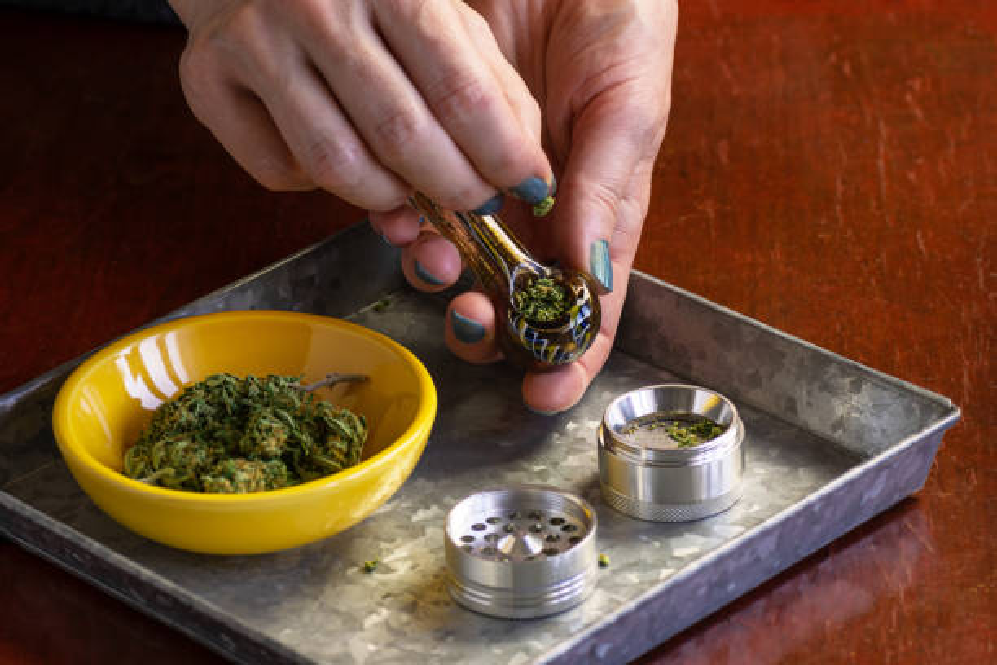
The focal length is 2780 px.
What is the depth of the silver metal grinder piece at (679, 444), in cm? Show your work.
Edges: (596, 451), (744, 451)
True size ≈ 5.2 cm
Size in the image = 744 - 596 = 148 px
Distance from the camera = focal length · true size / size in the image = 2780 · 5.2 / 148 = 97.7 cm
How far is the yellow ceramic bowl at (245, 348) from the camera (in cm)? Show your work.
Edges: (51, 427), (433, 427)
True size ≈ 14.0 cm
Size in the image = 433 - 51 = 382 px
Distance from the camera = focal length · true size / size in the image = 2780 · 14.0 / 382 = 101.9 cm
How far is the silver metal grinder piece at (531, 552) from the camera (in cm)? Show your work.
Edges: (445, 552), (598, 552)
True size ≈ 5.2 cm
Size in the image = 598 - 445 = 153 px
Distance from the camera = focal length · true size / size in the image = 2780 · 5.2 / 153 = 94.5 cm
